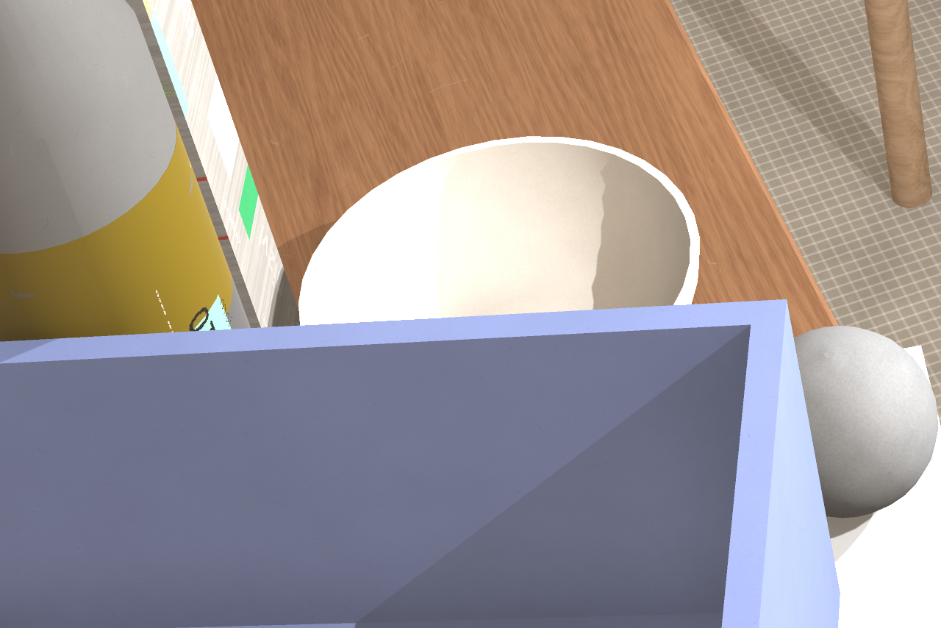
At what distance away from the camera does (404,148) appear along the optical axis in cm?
101.3

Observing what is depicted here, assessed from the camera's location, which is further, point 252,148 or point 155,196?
point 252,148

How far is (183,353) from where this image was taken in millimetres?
771

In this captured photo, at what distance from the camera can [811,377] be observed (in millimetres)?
805

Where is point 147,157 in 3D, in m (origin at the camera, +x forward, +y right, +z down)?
(0.773, -0.089, -0.043)

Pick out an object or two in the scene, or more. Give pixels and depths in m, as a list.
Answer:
- ball [865, 418]: 0.799 m

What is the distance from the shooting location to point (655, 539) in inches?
31.43

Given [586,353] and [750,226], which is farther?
[750,226]

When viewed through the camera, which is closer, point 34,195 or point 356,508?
point 34,195

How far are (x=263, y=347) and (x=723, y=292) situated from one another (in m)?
0.211

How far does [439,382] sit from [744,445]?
0.100m

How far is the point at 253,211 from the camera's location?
90.0 cm

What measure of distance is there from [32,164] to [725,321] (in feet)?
0.623

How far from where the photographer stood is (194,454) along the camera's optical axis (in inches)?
31.50

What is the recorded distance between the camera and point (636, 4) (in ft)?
3.432

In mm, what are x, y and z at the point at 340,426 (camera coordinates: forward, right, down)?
(783, -36, 32)

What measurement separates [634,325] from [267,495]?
132 millimetres

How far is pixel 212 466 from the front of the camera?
80.3cm
